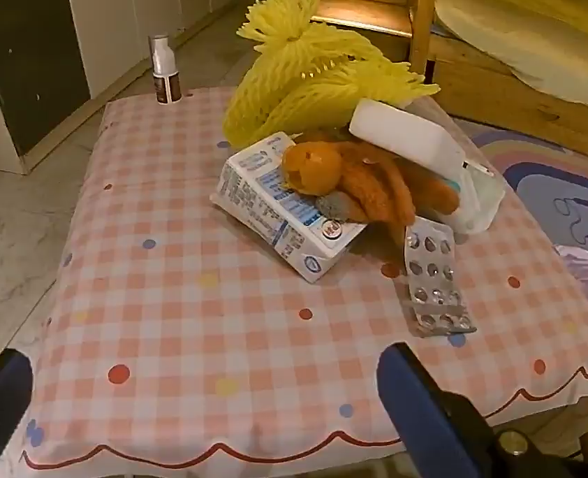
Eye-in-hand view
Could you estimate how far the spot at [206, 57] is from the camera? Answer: 5.8 ft
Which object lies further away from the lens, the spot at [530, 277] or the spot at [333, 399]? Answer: The spot at [530, 277]
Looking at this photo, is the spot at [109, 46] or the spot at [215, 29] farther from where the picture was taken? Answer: The spot at [215, 29]
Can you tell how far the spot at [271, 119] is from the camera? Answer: 1.1 ft
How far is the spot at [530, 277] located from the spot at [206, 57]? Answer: 5.7 ft
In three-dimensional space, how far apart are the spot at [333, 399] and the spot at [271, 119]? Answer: 0.7 ft
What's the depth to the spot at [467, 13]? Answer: 4.0 ft
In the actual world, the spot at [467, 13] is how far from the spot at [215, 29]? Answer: 4.4 ft
